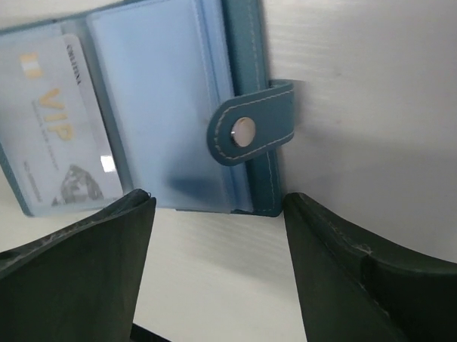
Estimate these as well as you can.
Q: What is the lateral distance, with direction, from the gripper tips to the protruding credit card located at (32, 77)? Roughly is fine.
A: left by 4 inches
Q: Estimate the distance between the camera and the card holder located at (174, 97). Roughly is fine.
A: 5 inches
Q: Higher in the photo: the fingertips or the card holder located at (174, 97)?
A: the card holder located at (174, 97)
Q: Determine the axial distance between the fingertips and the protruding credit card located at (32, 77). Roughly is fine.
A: 2 inches
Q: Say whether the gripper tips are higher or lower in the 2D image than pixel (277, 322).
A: higher
